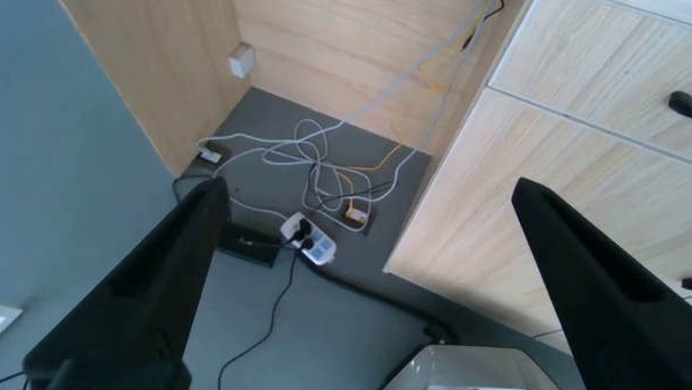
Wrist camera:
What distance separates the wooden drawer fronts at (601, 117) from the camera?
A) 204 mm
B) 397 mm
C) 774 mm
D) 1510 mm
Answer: B
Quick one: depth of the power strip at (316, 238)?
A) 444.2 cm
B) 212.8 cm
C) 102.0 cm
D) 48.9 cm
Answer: C
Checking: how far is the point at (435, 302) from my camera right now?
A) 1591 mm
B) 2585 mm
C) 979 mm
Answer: C
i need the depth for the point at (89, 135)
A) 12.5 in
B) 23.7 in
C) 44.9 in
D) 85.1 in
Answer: C
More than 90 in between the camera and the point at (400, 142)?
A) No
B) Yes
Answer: A
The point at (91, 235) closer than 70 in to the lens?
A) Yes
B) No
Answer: A
